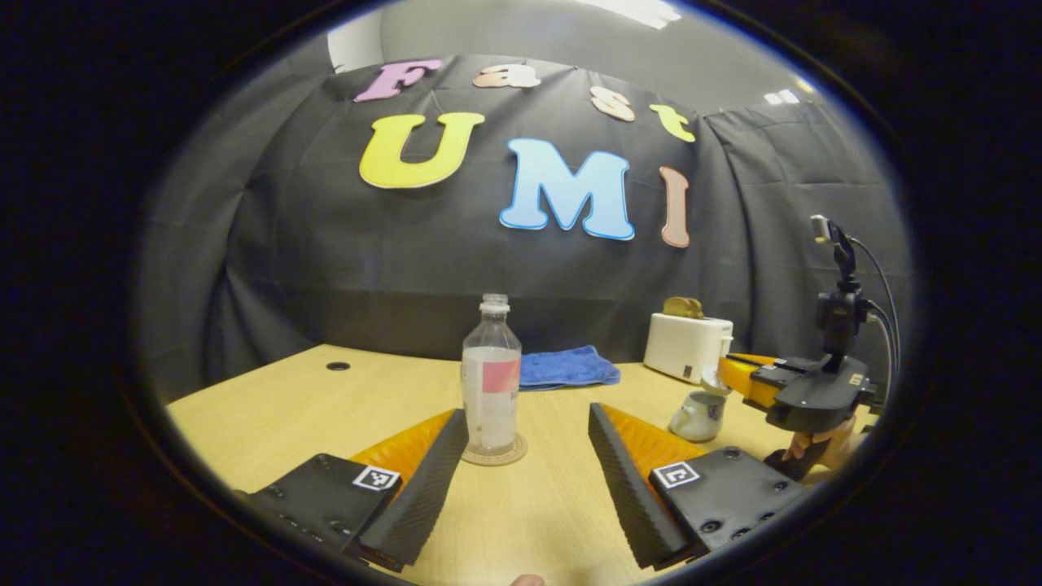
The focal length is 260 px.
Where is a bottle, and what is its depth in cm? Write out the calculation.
Pixel: (490, 344)
Opposite edges: (462, 373), (519, 376)
Apparent size = √((519 − 462)² + (376 − 373)²) = 57 px
Real size ≈ 5.6 cm
Distance = focal length × real size / apparent size = 260 × 5.6 / 57 = 25.5 cm
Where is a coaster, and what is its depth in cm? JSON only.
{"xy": [486, 461], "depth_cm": 23.3}
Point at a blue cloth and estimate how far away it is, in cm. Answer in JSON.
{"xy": [576, 367], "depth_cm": 56.5}
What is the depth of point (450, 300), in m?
0.607
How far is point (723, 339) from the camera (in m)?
0.458
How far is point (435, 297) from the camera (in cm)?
60.1
